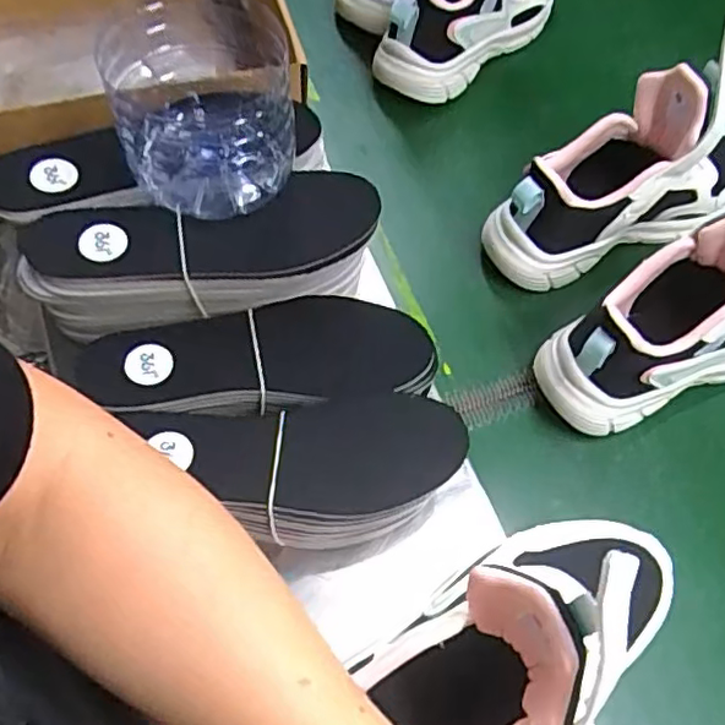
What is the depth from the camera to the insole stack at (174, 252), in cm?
45.0
